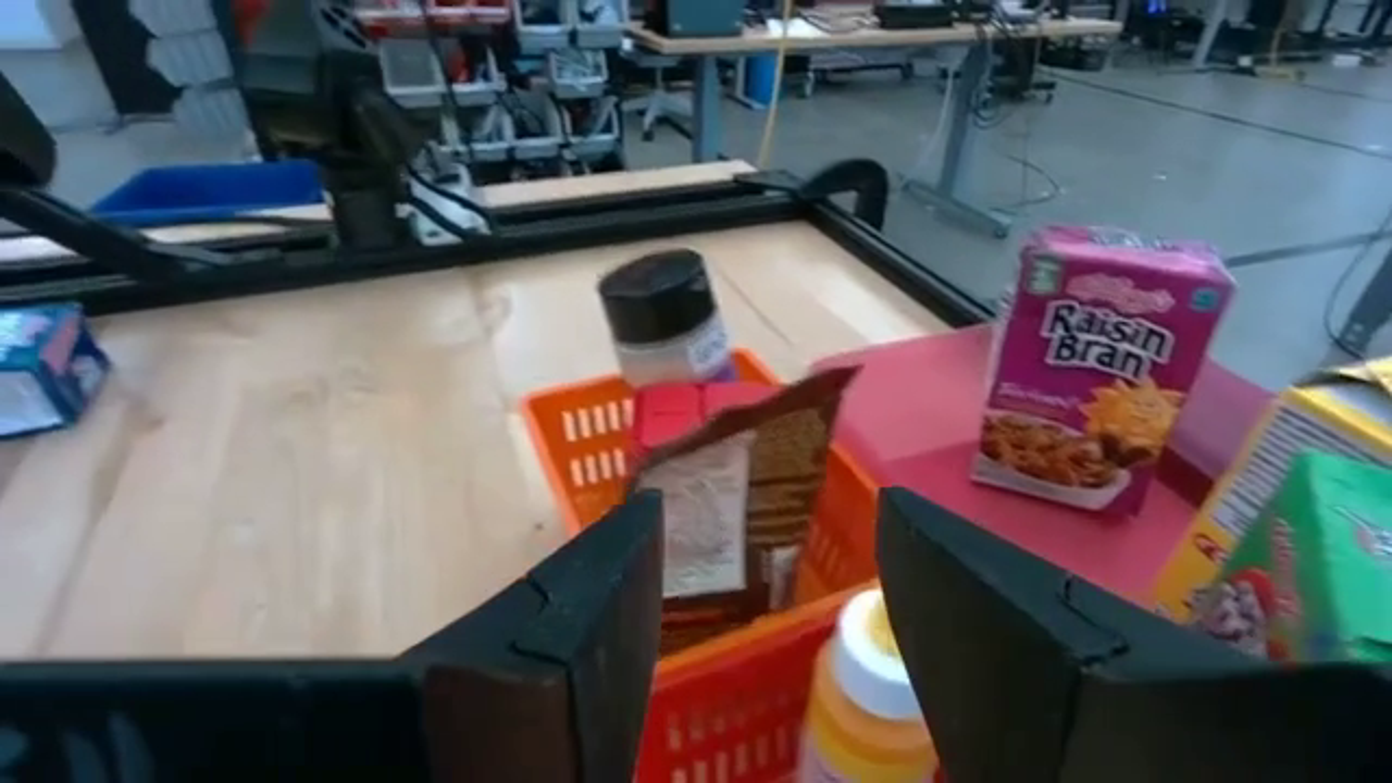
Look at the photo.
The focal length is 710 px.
[request] Does the tiny bottle at <655, 292> need a smaller clear spot on the shelf than the cereal box at <1114, 312> before the robot sets it down?
[1] yes [2] no
[reply] 1
[request] In a selfie-style mirrored version of this photo, is the cereal box at <1114, 312> on the left side?
[1] no [2] yes
[reply] 2
[request] Taking image rows numbered from the bottom, is the row of the tiny bottle at <655, 292> minus the row of the brown packet at <736, 475> positive or negative?
[1] negative [2] positive
[reply] 2
[request] If a gripper carried one of them right in front of its camera, which would leave more of the scene visible, the cereal box at <1114, 312> or the tiny bottle at <655, 292>?
[1] the tiny bottle [2] the cereal box
[reply] 1
